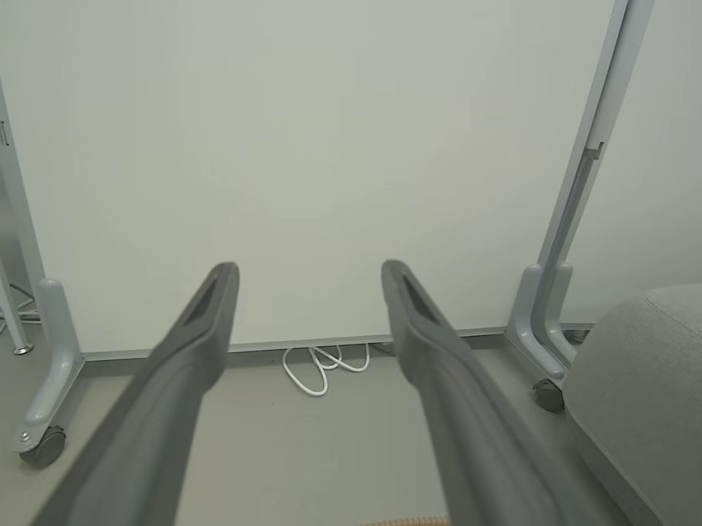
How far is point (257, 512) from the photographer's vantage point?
1.869ft

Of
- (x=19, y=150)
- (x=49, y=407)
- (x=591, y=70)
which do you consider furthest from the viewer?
(x=591, y=70)

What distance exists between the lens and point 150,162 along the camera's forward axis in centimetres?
58.2

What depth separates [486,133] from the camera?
2.263 ft

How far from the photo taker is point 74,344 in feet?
2.266

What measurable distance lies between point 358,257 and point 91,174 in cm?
48.5

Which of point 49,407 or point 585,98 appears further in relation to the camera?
point 585,98

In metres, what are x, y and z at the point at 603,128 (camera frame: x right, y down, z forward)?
(0.485, -0.259, 0.740)

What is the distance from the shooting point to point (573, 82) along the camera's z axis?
68.2 cm

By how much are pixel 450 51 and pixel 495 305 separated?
0.543 metres

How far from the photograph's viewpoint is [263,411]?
0.734 meters

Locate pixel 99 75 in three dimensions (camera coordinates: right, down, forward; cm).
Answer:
(-36.8, -27.6, 51.1)

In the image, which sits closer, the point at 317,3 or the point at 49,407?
the point at 317,3

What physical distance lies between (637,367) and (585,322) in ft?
1.600

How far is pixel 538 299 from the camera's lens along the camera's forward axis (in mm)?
918

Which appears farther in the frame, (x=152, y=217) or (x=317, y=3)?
(x=152, y=217)

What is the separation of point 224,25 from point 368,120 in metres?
0.262

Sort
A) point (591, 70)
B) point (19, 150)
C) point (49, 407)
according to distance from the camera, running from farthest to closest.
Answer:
point (591, 70)
point (49, 407)
point (19, 150)

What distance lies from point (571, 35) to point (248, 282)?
2.344 ft

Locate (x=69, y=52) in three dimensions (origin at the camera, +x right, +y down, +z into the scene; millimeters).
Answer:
(-402, -302, 489)

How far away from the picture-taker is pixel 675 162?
805mm

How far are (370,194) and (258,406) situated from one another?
1.523 ft

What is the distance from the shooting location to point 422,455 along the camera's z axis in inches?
27.13
